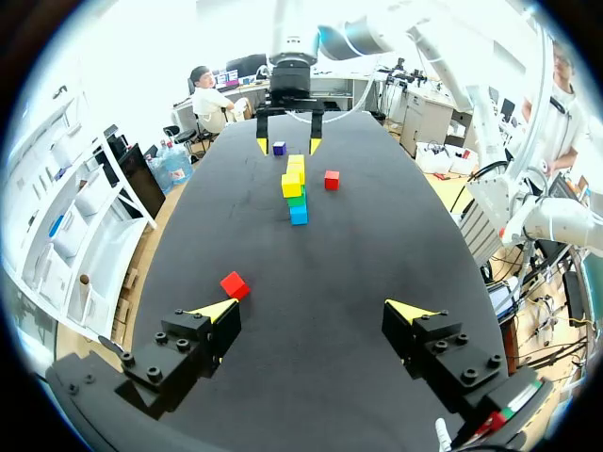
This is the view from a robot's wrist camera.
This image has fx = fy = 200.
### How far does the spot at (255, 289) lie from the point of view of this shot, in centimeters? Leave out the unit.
29.9

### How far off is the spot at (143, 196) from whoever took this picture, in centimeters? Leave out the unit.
133.6

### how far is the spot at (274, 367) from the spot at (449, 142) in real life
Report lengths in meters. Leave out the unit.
2.713

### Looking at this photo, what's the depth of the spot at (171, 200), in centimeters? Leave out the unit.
168.5

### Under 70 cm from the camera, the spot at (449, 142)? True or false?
false

